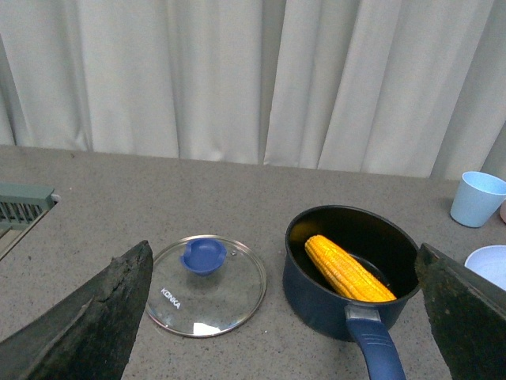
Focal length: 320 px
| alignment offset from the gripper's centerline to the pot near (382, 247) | 17.5 cm right / 22.1 cm down. |
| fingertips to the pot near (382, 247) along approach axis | 27.2 cm. |
